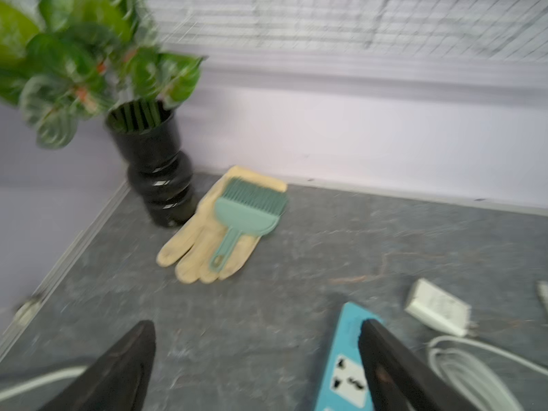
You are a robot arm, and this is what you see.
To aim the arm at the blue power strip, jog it 95 mm right and 181 mm down.
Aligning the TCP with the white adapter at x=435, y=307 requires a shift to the right.
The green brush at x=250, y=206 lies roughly 329 mm from the fingertips.
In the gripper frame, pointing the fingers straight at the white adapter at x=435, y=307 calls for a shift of 243 mm right and 164 mm down.
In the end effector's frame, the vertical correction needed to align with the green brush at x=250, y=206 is 108 mm down.
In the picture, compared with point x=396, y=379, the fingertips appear higher.
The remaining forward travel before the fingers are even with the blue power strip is 64 mm.
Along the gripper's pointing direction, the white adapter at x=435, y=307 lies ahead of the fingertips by 150 mm.
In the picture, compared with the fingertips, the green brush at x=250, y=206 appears higher.
